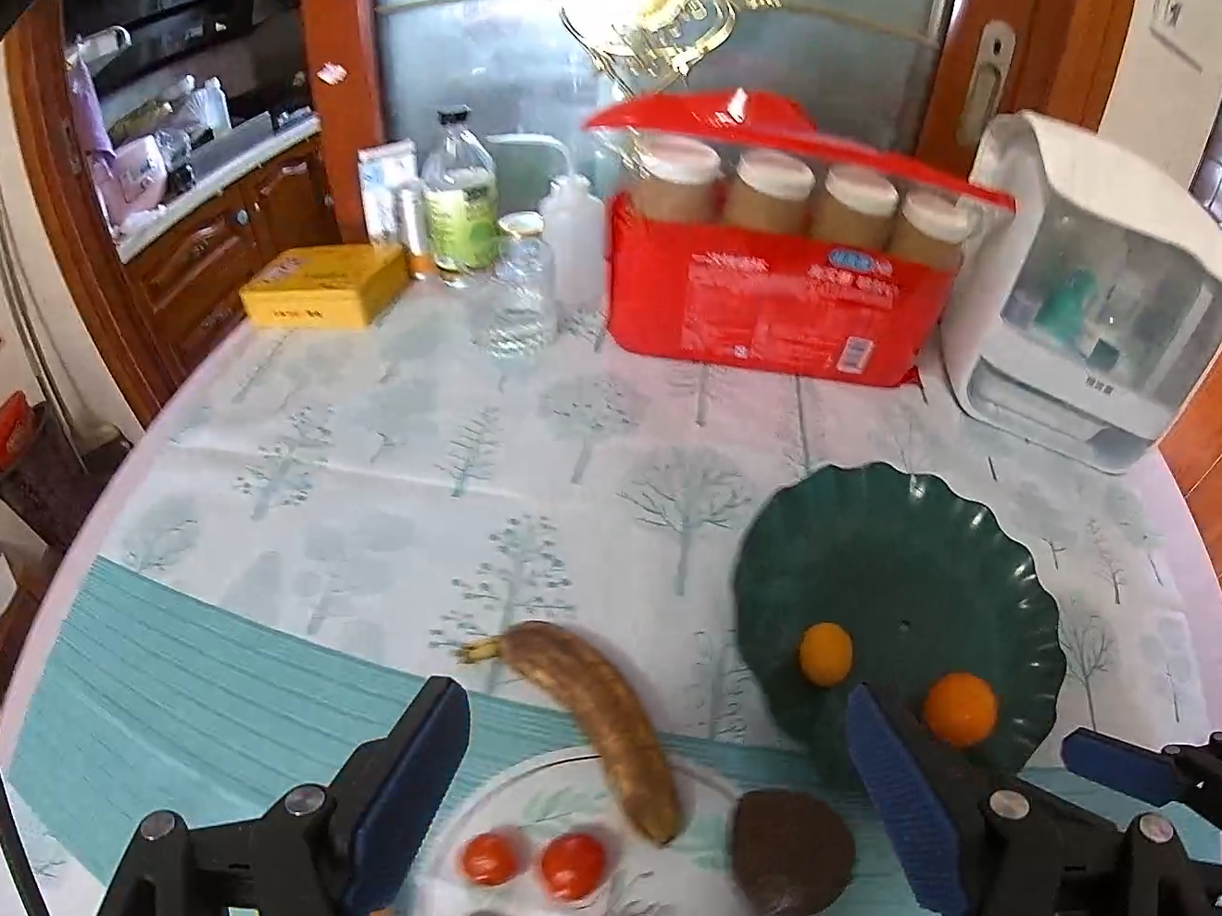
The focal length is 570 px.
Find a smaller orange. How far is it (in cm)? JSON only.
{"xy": [826, 654], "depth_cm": 30.3}
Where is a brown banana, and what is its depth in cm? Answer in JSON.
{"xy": [598, 724], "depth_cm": 27.3}
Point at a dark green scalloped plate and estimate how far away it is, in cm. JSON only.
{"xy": [932, 546], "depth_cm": 37.8}
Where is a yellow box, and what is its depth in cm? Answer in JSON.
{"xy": [320, 297], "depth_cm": 47.8}
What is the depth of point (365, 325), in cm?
50.6
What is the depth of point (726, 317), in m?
0.440
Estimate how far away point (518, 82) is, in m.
0.460
